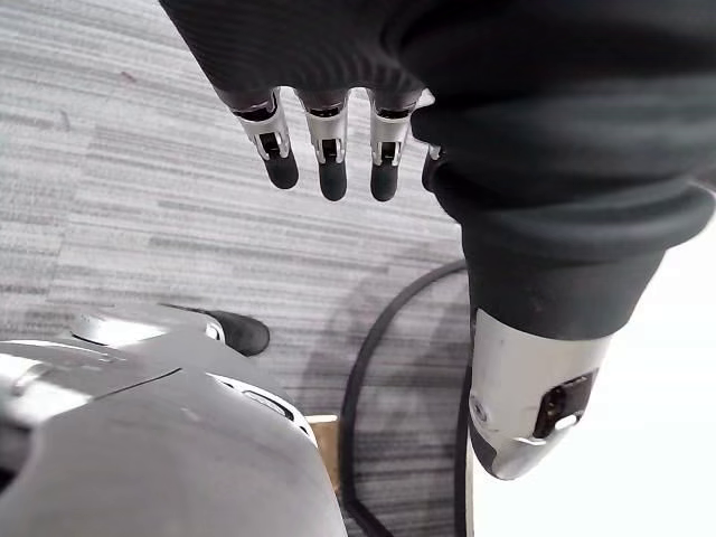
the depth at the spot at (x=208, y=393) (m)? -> 0.175 metres
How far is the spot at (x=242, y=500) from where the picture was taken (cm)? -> 10.7 centimetres
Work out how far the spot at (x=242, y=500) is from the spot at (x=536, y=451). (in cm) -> 9.1 centimetres
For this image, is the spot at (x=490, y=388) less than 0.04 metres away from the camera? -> No
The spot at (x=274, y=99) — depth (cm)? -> 11.8 centimetres
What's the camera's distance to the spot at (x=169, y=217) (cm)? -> 58.6 centimetres
